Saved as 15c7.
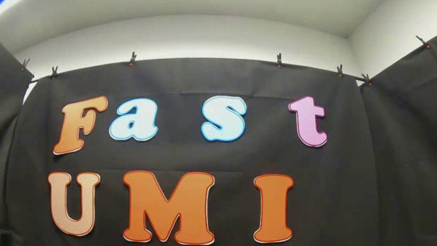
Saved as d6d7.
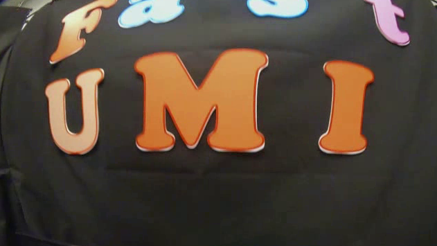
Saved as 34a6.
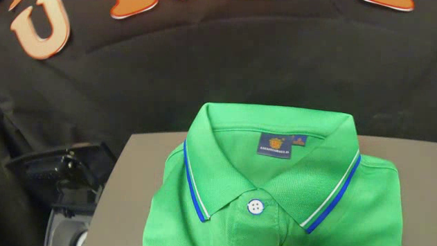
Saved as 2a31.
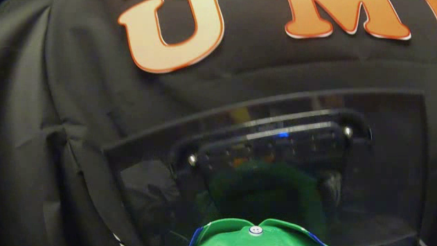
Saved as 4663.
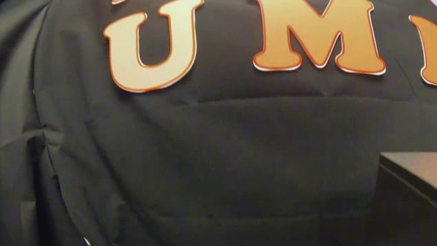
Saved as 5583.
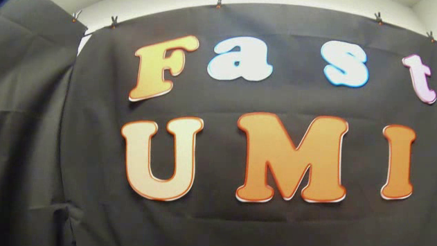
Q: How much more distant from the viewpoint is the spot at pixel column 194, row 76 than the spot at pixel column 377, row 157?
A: approx. 0.213 m
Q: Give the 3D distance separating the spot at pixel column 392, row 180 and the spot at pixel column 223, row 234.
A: approx. 0.675 m
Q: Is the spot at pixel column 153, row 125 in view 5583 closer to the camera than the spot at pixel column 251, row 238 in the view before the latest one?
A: no
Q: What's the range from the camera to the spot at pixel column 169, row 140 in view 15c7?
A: approx. 0.968 m
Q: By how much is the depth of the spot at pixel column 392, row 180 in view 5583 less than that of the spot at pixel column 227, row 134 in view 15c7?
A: 0.372 m
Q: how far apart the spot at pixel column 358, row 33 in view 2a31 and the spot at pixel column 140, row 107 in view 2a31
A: approx. 0.659 m
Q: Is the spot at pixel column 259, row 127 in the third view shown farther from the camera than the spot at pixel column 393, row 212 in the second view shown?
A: no
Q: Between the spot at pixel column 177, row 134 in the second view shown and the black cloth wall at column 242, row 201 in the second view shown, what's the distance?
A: approx. 0.307 m
